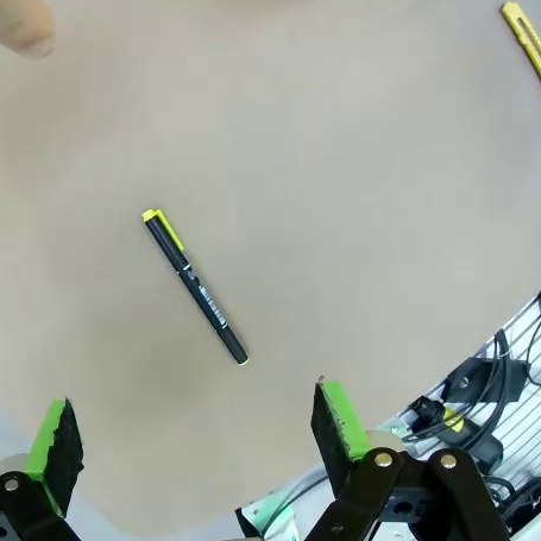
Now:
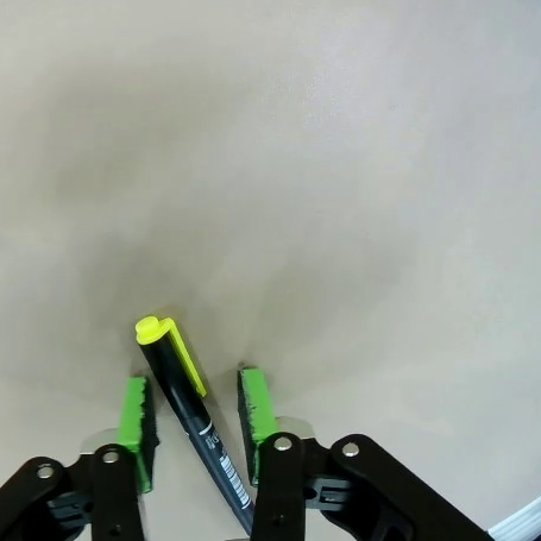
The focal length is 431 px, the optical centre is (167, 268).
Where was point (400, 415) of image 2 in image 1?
[304, 255]
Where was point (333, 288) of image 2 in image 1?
[234, 182]
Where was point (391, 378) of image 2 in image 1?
[287, 229]
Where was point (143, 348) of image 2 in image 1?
[146, 224]
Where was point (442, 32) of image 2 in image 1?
[259, 50]
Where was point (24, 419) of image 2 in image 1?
[90, 293]
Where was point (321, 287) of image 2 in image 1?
[228, 182]
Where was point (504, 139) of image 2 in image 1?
[309, 89]
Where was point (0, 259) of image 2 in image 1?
[73, 199]
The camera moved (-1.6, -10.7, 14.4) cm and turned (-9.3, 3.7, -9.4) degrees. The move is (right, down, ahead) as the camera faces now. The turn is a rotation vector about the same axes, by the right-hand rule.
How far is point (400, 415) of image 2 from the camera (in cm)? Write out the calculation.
In image 1: (304, 255)
Lens distortion: too large to triangulate
Depth ≈ 15.9 cm
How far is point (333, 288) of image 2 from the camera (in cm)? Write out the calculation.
In image 1: (234, 182)
Lens distortion: too large to triangulate
Depth ≈ 14.1 cm
